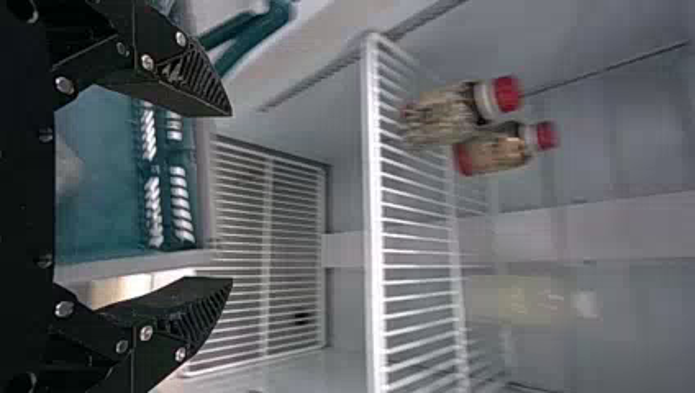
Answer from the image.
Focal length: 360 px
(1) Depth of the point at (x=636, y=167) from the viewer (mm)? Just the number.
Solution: 510
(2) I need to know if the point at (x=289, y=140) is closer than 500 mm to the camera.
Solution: no
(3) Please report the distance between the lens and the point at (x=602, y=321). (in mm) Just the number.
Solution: 514
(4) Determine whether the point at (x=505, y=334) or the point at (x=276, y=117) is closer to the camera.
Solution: point at (x=505, y=334)
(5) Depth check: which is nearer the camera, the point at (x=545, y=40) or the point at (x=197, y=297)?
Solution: point at (x=197, y=297)
